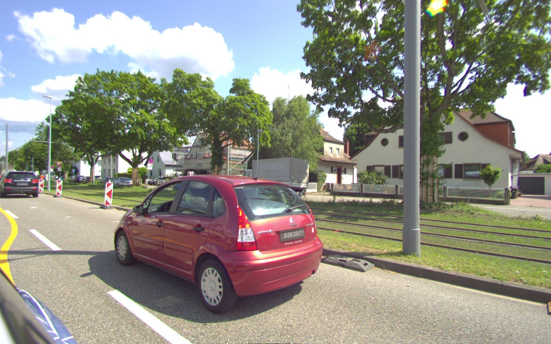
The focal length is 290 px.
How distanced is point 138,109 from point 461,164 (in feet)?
119

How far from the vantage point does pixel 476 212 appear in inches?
450

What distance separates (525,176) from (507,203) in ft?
80.9

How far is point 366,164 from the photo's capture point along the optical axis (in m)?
29.7

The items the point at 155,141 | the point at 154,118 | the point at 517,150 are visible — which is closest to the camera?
the point at 517,150

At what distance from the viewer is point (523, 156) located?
24.7 m

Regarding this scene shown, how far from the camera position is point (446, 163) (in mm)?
13612

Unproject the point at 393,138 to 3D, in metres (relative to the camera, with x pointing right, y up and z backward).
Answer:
(11.95, 3.05, -27.90)

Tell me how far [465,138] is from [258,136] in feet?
61.1

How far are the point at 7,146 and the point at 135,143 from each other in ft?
111

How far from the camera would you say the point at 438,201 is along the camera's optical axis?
13.2m

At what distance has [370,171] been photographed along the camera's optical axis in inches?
1009

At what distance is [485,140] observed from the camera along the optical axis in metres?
23.0

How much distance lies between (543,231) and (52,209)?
1787cm

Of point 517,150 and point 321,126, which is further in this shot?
point 321,126

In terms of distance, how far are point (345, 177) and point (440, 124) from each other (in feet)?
83.6

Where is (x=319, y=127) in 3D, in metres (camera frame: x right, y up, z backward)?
(5.19, 4.56, -30.67)

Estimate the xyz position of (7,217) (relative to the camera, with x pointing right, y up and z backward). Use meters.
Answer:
(-9.04, -1.55, -9.84)

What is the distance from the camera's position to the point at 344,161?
37.3 metres

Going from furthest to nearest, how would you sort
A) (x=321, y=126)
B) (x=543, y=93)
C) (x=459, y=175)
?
(x=321, y=126), (x=459, y=175), (x=543, y=93)

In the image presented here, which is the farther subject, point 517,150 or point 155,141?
point 155,141

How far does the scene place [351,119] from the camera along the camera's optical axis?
56.5 feet

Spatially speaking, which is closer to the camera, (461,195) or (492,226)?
(492,226)
